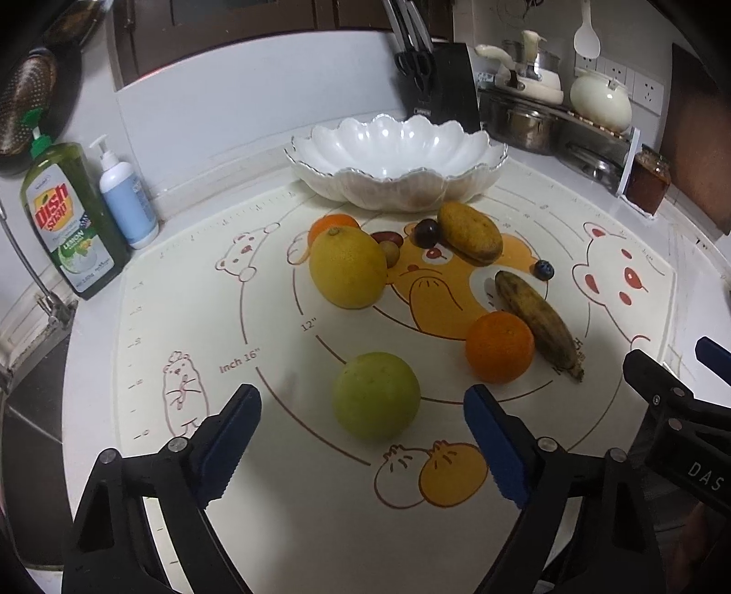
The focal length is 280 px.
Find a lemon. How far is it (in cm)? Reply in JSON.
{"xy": [346, 258], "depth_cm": 17.4}
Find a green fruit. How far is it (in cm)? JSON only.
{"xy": [377, 395], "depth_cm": 13.2}
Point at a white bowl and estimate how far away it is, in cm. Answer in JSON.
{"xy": [430, 151], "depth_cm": 39.0}
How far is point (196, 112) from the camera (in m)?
0.297
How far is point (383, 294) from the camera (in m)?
0.225
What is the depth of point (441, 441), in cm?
14.7
